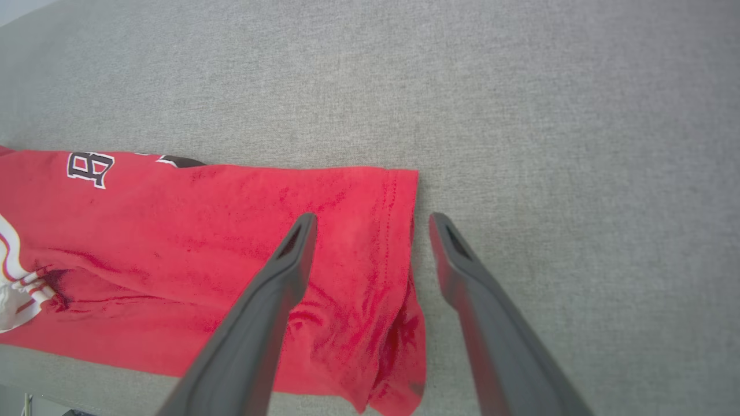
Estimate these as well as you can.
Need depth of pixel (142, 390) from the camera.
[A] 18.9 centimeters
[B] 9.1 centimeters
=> [A] 18.9 centimeters
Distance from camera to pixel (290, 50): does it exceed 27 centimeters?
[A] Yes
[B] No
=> [B] No
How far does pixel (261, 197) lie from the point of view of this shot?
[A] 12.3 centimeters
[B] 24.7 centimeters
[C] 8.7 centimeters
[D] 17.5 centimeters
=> [D] 17.5 centimeters
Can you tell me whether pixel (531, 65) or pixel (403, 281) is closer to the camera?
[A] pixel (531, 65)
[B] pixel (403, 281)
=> [B] pixel (403, 281)
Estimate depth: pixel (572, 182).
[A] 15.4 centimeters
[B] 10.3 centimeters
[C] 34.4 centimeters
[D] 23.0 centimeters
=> [A] 15.4 centimeters
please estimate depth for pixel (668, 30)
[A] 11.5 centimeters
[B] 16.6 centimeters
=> [B] 16.6 centimeters
